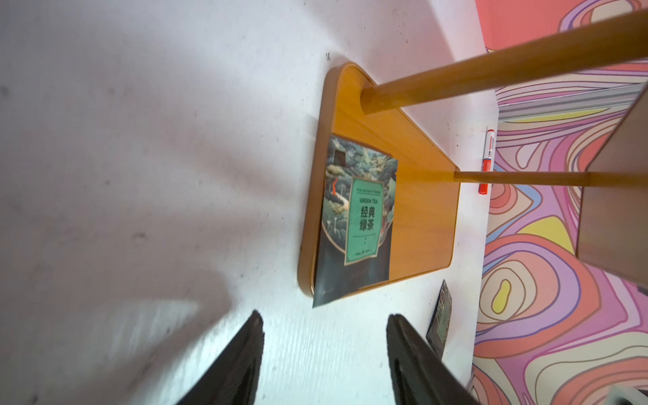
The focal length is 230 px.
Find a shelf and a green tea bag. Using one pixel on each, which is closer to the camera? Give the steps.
Shelf: pixel (420, 209), depth ≈ 23.2 cm
Green tea bag: pixel (357, 224), depth ≈ 14.3 cm
Compare the depths: 14.3 < 23.2
Answer: green tea bag
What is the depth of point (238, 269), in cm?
10.3
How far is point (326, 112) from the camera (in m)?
0.13
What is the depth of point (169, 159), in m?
0.08
